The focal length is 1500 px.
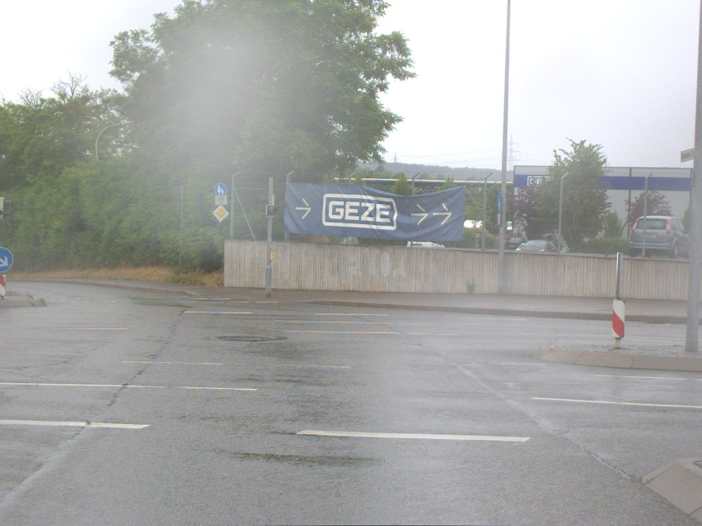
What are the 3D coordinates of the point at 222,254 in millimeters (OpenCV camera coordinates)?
(-4544, -312, 53368)

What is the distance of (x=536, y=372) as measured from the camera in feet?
58.5

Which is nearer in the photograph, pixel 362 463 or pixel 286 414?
pixel 362 463

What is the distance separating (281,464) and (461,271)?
30.8 m

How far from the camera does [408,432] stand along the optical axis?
12.1 m

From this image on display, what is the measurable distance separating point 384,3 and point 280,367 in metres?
34.0

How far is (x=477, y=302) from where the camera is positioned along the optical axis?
35.4 m

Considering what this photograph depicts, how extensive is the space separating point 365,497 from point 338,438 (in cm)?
263

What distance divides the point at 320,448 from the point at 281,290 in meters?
30.5

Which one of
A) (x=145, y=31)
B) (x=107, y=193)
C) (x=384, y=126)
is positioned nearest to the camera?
(x=384, y=126)

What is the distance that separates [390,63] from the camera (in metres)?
50.0

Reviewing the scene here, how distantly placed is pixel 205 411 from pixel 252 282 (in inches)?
1307

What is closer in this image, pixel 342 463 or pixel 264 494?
pixel 264 494

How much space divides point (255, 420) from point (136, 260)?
57.5m

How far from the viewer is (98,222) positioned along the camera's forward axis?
79.9m

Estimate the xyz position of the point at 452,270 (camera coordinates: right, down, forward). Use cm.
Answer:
(277, 20, 4105)

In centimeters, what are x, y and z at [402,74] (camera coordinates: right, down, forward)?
(177, -641, 5139)

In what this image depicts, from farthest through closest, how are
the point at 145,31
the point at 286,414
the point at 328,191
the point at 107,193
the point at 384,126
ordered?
the point at 107,193, the point at 145,31, the point at 384,126, the point at 328,191, the point at 286,414

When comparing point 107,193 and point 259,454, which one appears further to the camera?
point 107,193

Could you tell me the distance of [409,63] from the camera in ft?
165

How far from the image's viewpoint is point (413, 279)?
138ft

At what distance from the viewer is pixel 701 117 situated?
19.6 m

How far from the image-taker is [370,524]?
8.08m
